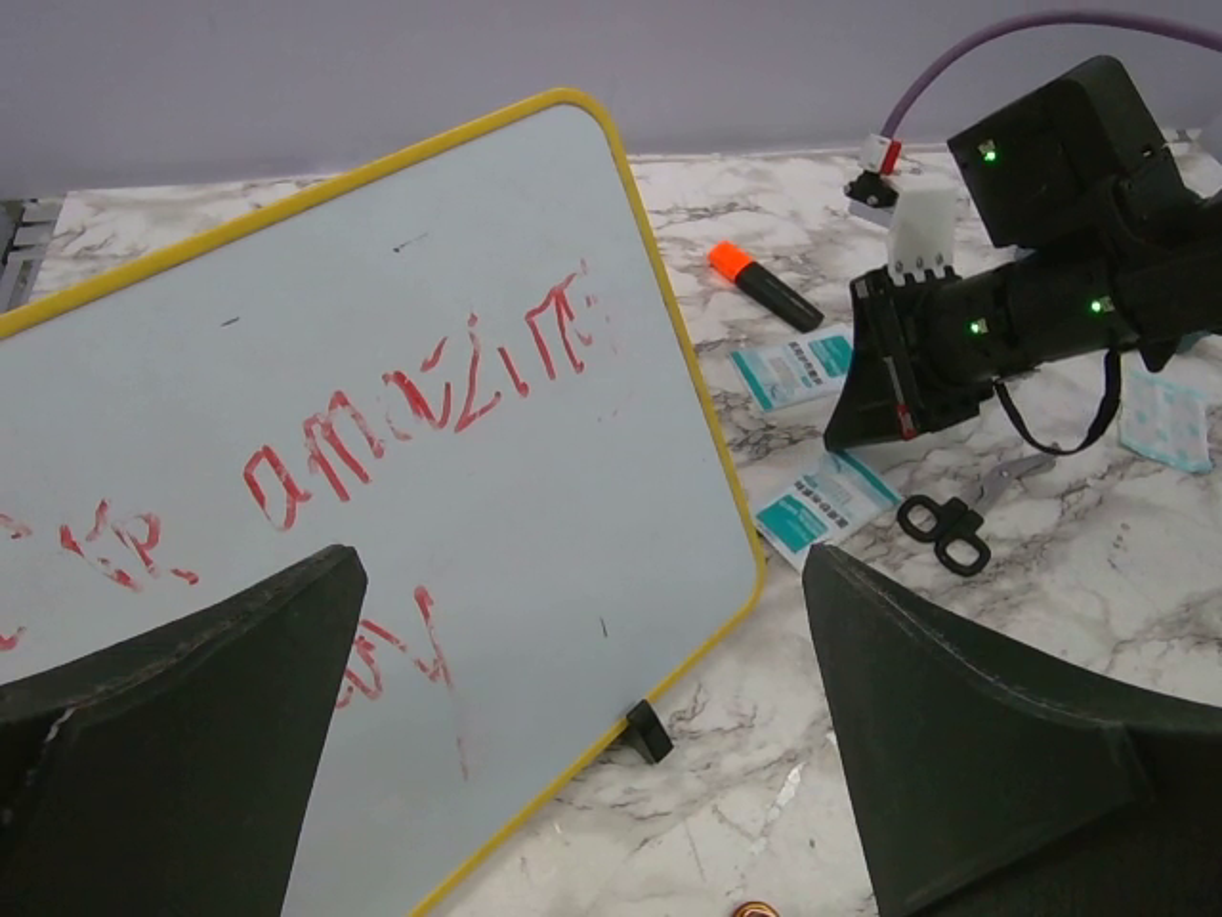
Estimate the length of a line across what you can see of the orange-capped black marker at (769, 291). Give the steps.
Real size ≈ 10.8 cm
Endpoints: (713, 248), (816, 327)
Size in pixels = √((816 − 713)² + (327 − 248)²) = 130 px
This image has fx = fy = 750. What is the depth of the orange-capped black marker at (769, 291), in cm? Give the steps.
Distance from the camera = focal length × real size ÷ size in pixels = 750 × 10.8 ÷ 130 = 62.3 cm
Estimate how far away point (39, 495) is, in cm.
22.2
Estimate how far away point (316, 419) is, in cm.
26.5
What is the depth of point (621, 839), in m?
0.367
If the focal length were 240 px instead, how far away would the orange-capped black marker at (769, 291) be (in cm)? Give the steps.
Distance from the camera = focal length × real size ÷ size in pixels = 240 × 10.8 ÷ 130 = 19.9 cm
